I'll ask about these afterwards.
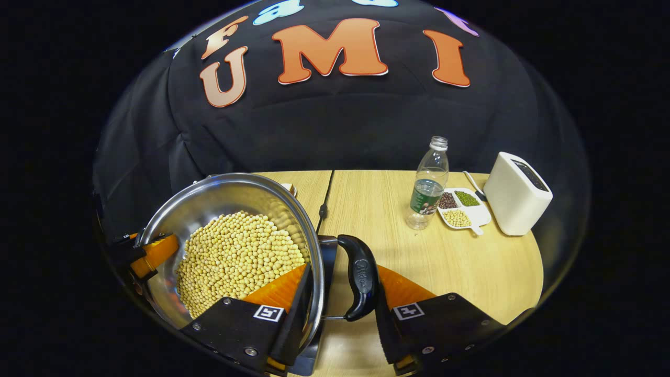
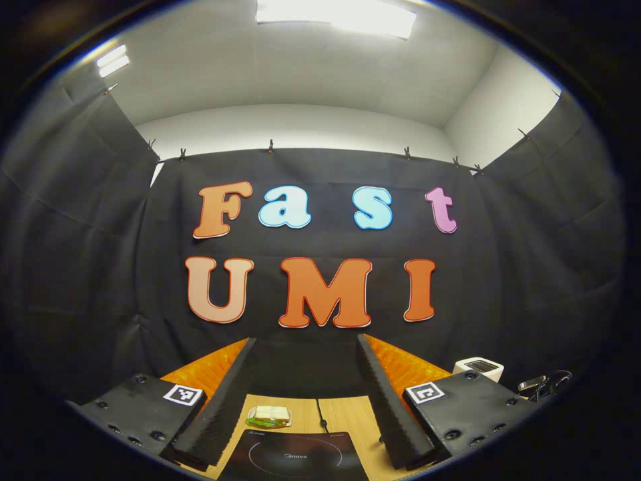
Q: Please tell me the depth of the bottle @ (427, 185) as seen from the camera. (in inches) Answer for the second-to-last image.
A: 9.9
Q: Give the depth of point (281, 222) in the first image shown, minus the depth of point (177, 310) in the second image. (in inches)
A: -22.1
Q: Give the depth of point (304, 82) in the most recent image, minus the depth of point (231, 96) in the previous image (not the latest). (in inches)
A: 52.4
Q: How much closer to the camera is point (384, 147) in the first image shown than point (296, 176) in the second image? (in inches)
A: 17.6
